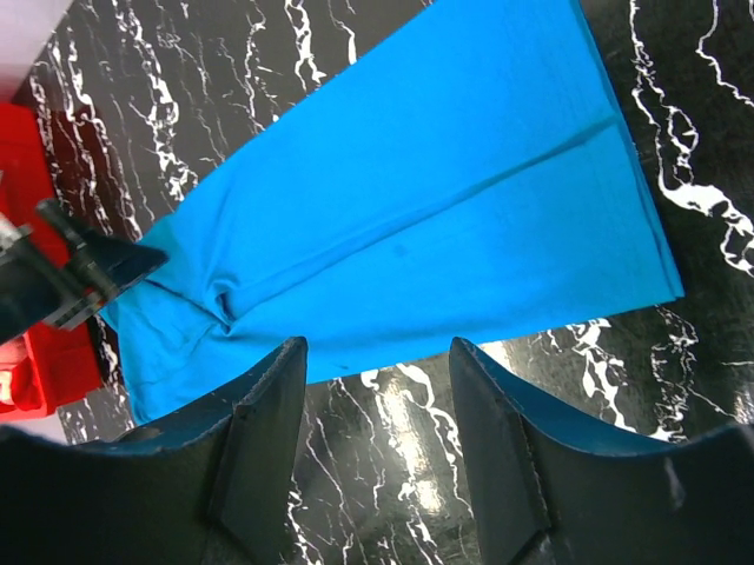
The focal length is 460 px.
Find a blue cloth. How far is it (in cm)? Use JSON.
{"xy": [454, 191], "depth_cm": 32.2}
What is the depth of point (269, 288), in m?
0.439
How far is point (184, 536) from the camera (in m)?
0.063
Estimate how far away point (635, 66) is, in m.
0.255
